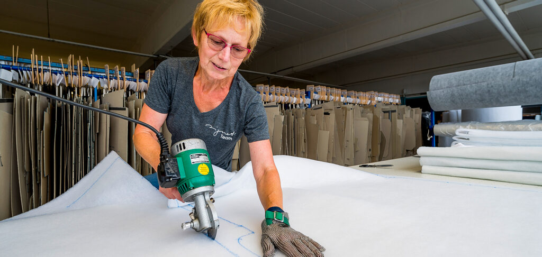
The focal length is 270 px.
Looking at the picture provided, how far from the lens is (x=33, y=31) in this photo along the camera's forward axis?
18.3 feet

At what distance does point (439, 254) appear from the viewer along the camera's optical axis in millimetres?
499

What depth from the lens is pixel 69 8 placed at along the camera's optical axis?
4766mm

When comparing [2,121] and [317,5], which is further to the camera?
[317,5]

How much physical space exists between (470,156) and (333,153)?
9.17ft

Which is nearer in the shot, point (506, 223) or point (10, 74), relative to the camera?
point (506, 223)

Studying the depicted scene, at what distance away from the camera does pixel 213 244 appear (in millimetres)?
566

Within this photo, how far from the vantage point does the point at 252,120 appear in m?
1.10

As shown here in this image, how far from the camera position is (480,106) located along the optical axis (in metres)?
1.19

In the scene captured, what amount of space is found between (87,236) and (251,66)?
26.8 ft

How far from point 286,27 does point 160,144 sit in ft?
18.2

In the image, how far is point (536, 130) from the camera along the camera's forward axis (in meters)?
1.06

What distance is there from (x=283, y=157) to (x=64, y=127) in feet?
5.60

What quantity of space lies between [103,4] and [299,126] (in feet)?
13.1

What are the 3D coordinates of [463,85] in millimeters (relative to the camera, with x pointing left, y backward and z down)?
(-842, -1183, -188)

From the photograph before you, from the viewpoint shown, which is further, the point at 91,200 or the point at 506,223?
the point at 91,200

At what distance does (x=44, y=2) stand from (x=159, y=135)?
18.5 feet

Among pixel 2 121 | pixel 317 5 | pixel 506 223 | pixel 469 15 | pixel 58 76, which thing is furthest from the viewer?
pixel 317 5

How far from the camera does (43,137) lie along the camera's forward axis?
1806 millimetres

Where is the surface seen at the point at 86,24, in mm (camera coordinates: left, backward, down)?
(3696, -5414, -2088)

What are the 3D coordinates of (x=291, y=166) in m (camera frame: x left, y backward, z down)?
(-0.09, -1.10, 0.16)

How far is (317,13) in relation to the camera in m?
5.07

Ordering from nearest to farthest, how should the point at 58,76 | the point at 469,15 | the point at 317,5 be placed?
1. the point at 58,76
2. the point at 469,15
3. the point at 317,5
